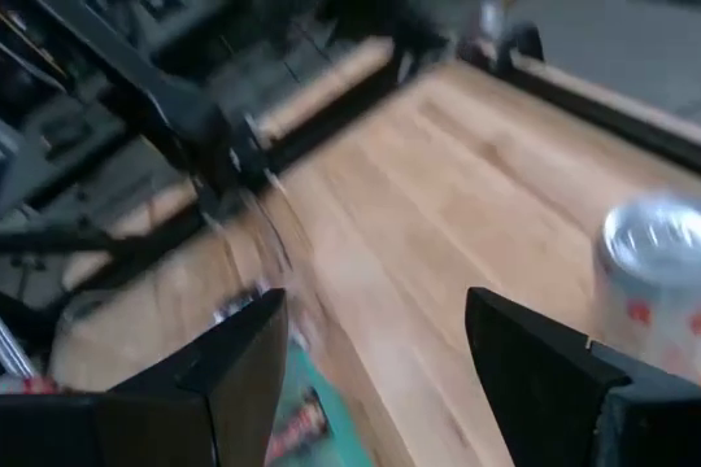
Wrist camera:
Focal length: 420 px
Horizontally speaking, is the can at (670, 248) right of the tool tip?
Yes
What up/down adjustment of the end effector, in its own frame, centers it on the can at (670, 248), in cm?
Down: 2.3cm
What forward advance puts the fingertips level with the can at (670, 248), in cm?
About 9.3cm
